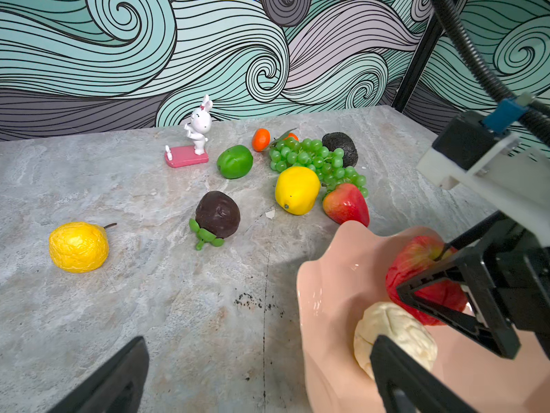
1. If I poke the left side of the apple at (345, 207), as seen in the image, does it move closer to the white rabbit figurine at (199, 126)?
No.
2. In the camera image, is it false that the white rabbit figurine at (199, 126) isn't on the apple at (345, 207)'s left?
Yes.
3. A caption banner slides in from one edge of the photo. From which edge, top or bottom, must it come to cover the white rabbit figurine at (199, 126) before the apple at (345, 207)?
Top.
